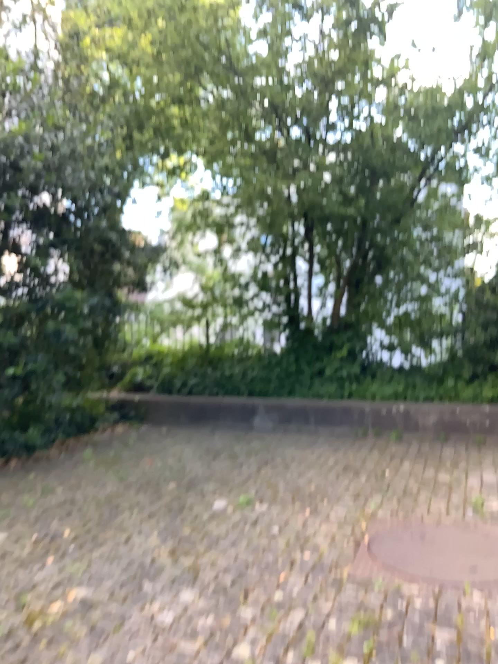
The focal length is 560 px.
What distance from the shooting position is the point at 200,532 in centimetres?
326

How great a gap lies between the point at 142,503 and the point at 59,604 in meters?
1.27

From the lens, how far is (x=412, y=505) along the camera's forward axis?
12.1 feet

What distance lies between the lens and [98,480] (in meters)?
4.19

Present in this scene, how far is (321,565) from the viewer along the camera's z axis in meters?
2.83

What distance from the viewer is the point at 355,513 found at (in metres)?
3.56

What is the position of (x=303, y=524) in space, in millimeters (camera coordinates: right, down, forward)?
(337, 1210, 3387)

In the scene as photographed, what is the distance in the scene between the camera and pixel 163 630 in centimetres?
224

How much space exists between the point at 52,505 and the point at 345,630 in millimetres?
2208

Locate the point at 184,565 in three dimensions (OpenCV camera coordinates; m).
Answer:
(-0.32, 1.22, 2.83)

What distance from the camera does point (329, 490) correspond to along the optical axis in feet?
13.1

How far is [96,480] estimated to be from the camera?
4191mm

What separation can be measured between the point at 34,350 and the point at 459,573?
3.48m

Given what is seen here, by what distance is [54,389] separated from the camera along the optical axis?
4551 mm

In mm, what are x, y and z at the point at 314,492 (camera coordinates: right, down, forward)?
(466, 1187, 3938)
